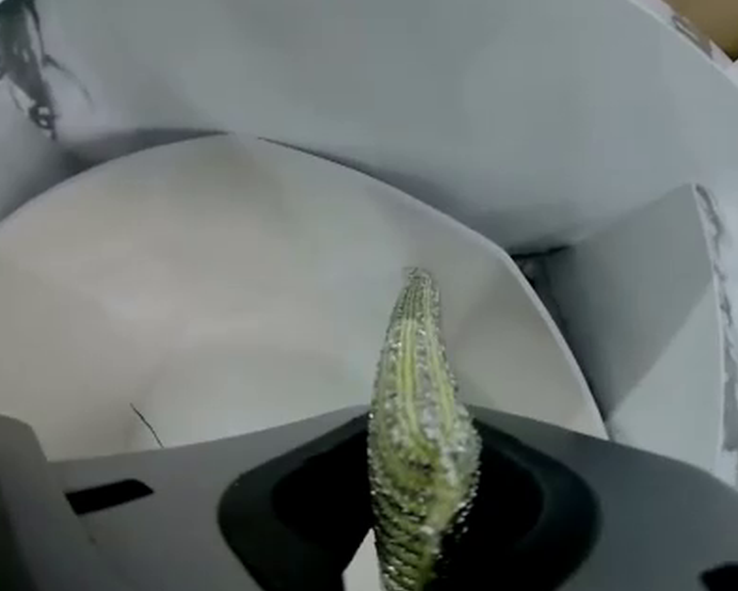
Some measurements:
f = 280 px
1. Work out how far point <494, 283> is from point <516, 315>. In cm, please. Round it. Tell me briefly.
Roughly 2 centimetres in a straight line.
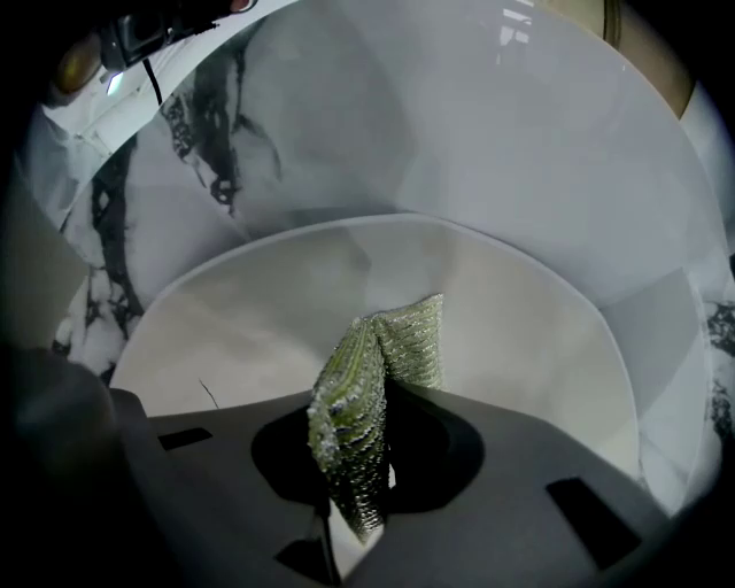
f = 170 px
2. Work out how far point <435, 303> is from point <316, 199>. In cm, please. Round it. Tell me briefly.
Roughly 9 centimetres in a straight line.
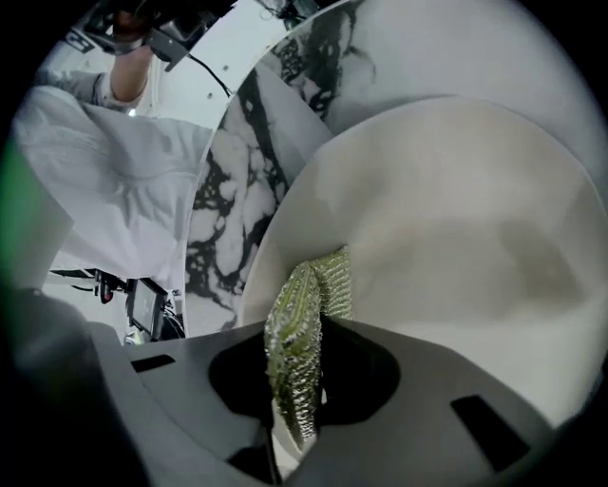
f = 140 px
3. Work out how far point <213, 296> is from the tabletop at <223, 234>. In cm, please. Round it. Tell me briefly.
Roughly 4 centimetres in a straight line.
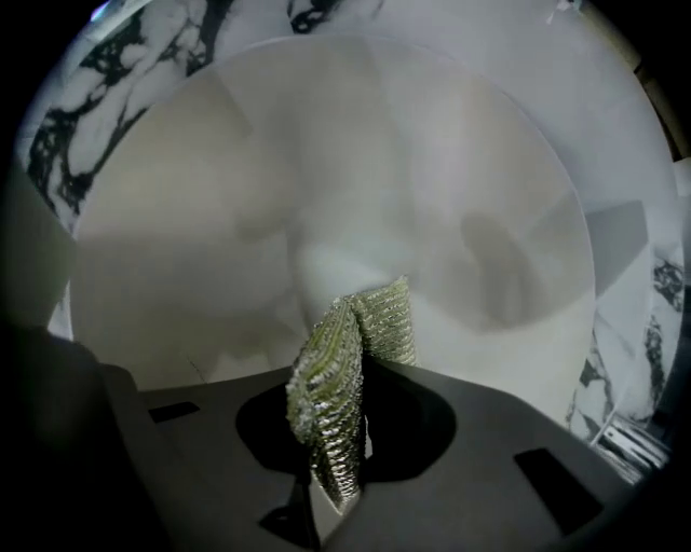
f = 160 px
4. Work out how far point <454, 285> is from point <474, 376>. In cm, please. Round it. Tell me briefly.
Roughly 11 centimetres in a straight line.
